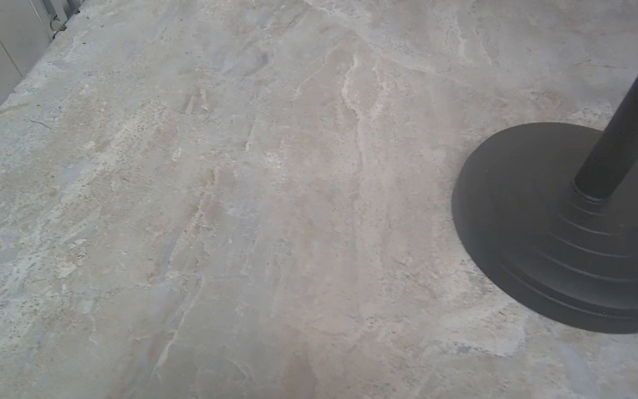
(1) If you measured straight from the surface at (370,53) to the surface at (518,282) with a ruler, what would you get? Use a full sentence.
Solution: Measured point to point, the surface at (370,53) and the surface at (518,282) are 194 millimetres apart.
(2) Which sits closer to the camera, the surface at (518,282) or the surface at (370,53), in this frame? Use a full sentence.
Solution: Out of the surface at (518,282) and the surface at (370,53), closest to the camera is the surface at (518,282).
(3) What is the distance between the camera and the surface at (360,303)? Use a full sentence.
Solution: The camera depth at the surface at (360,303) is 181 millimetres.
